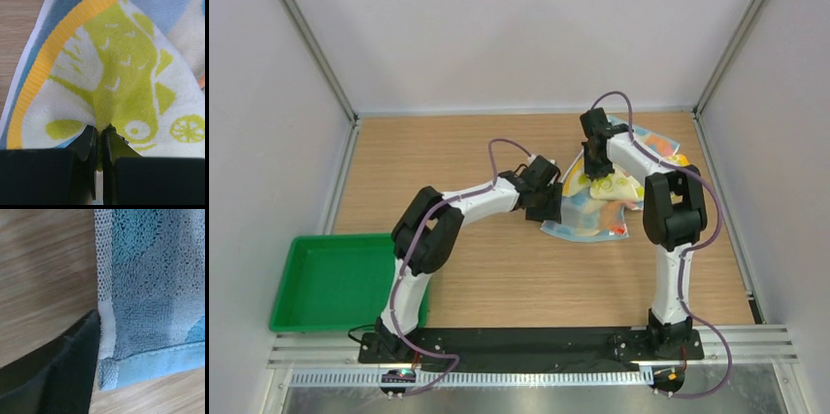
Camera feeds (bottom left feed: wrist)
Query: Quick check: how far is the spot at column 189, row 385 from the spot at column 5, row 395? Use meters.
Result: Roughly 0.140 m.
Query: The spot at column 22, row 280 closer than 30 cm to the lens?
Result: Yes.
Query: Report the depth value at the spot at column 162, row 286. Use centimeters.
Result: Roughly 15.1 cm.
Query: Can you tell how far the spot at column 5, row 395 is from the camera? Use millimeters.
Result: Roughly 68 mm.
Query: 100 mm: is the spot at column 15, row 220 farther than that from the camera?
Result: Yes.
